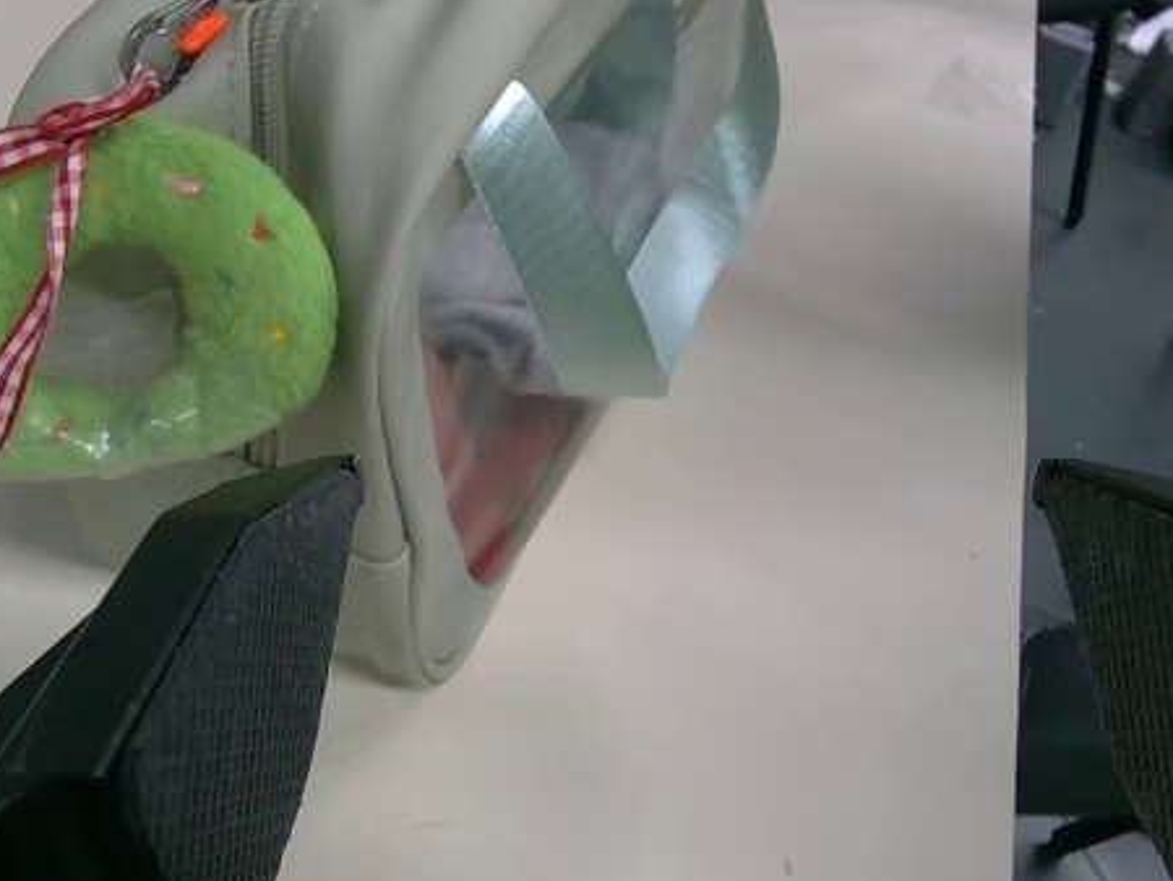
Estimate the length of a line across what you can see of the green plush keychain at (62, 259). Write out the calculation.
Physical size ≈ 5.4 cm
Endpoints: (14, 128), (139, 467)
Size in the image = √((139 - 14)² + (467 - 128)²) = 361 px
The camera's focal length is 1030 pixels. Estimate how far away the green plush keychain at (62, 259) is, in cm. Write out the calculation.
Distance = focal length × physical size / size in the image = 1030 × 5.4 / 361 = 15.4 cm
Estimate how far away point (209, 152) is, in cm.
15.5
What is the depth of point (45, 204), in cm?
14.9
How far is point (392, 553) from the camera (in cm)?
20.1
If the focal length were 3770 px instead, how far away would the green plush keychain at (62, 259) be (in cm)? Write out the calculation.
Distance = focal length × physical size / size in the image = 3770 × 5.4 / 361 = 56.4 cm
